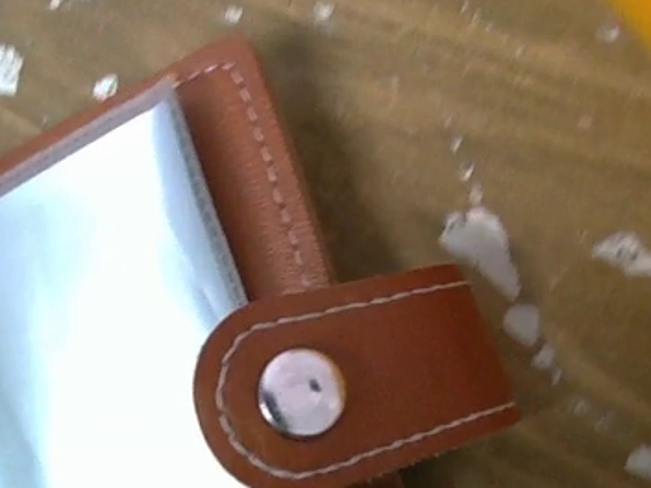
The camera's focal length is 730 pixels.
Now determine: point <331, 2> or point <455, 435>, which is farther from the camera?
=> point <331, 2>
Say which is more distant from the camera: point <250, 381> or point <93, 442>.
=> point <93, 442>
What distance is point <609, 307> from the camera at, in centimeters? Just the number.
=> 9.2
Compute the depth of point <589, 263> in camera coordinates. I need it in centimeters. Just the number.
=> 9.4
what is distance of point <398, 97> to the camera
I need it in centimeters. Just the number.
=> 10.6
